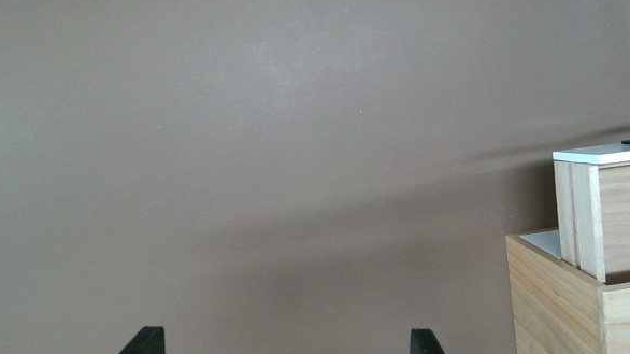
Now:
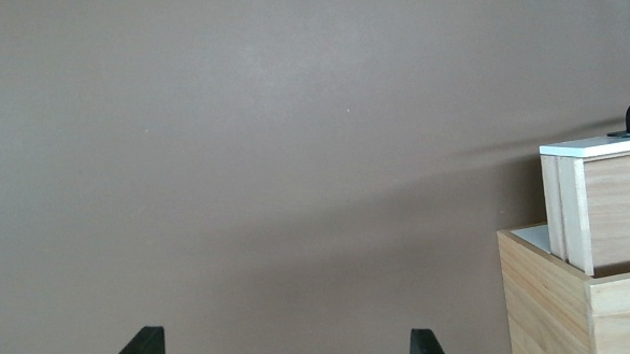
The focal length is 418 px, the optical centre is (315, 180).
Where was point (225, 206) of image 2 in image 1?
[234, 204]
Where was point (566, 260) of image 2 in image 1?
[577, 267]
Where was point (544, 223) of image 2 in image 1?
[554, 228]
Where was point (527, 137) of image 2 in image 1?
[538, 142]
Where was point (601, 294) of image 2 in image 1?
[614, 301]
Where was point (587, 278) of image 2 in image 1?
[599, 284]
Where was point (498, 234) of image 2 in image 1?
[506, 238]
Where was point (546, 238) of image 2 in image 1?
[557, 244]
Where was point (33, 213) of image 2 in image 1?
[42, 207]
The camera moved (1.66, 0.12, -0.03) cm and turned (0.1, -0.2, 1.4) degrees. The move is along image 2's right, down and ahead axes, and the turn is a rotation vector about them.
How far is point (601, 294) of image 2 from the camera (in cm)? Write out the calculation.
In image 1: (614, 301)
Lens distortion: small
Corrected for the turn = (614, 301) rotated by (-0.1, 0.2, -1.4) degrees = (619, 295)
Shift in x = 619 - 601 = 18 px
Pixels from centre = 619 - 315 = 304 px
Depth = (focal length · move right - pixels from centre · move ahead) / shift = (418 · 1.66 - 304 · (-0.03)) / 18 = (693.88 - (-9.12)) / 18 = 703 / 18 = 39.1 cm
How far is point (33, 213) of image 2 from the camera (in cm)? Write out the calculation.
In image 1: (42, 207)
Lens distortion: small
Corrected for the turn = (42, 207) rotated by (-0.1, 0.2, -1.4) degrees = (45, 214)
Shift in x = 45 - 33 = 12 px
Pixels from centre = 45 - 315 = -270 px
Depth = (focal length · move right - pixels from centre · move ahead) / shift = (418 · 1.66 - (-270) · (-0.03)) / 12 = (693.88 - 8.1) / 12 = 685.78 / 12 = 57.1 cm
